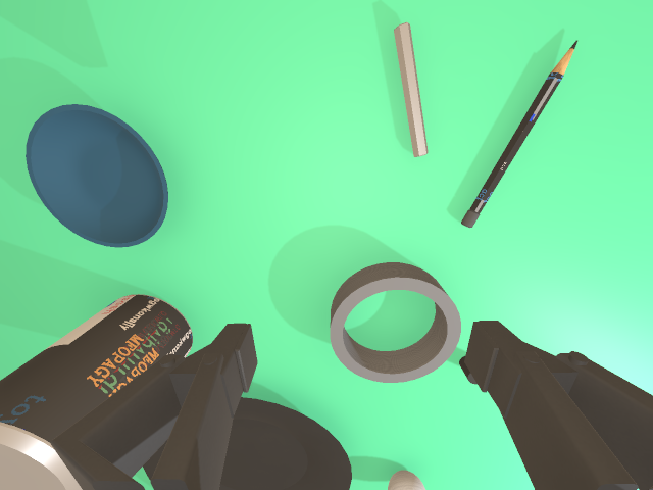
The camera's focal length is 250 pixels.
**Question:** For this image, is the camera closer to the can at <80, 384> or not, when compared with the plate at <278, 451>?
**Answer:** yep

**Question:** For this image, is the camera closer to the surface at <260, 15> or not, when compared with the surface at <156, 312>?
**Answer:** yep

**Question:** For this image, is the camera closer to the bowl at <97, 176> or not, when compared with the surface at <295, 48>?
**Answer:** nope

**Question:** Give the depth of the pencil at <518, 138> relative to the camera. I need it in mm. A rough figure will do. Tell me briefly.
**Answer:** Estimated at 153mm.

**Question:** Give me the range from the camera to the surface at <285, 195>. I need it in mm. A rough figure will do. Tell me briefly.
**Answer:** Close to 177mm.

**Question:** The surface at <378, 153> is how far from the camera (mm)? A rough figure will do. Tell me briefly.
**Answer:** Close to 166mm.

